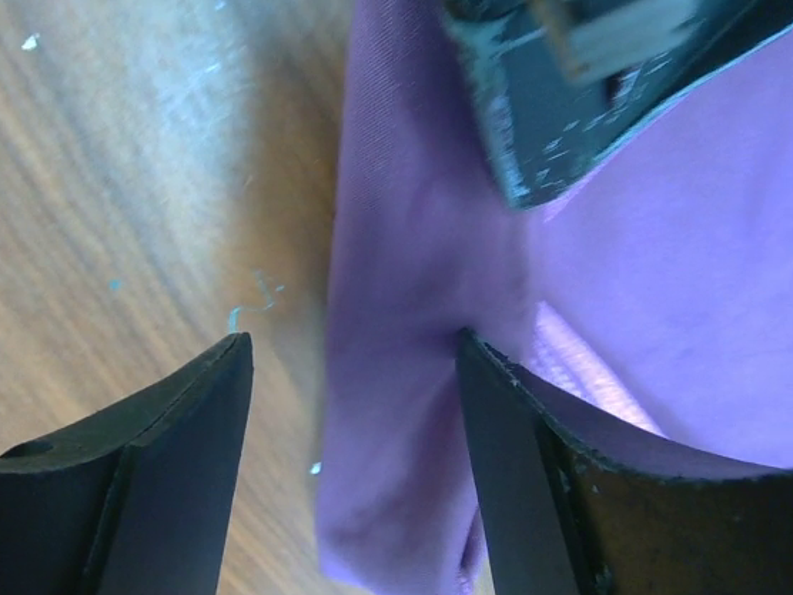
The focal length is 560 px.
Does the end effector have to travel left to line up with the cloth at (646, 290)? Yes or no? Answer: No.
